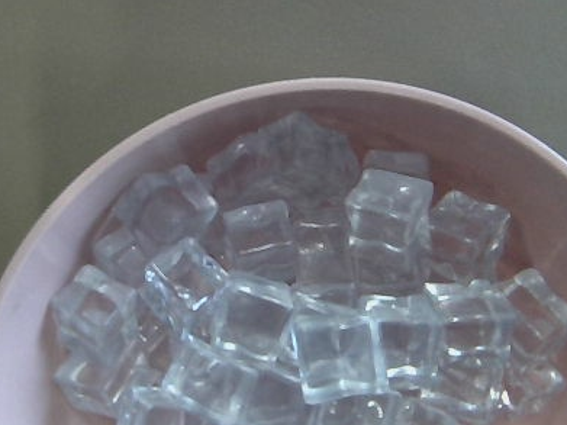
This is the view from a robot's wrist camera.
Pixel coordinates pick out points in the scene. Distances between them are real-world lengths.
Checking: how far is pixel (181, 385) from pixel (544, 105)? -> Roughly 19 cm
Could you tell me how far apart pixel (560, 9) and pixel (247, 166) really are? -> Roughly 16 cm
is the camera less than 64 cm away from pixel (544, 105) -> Yes
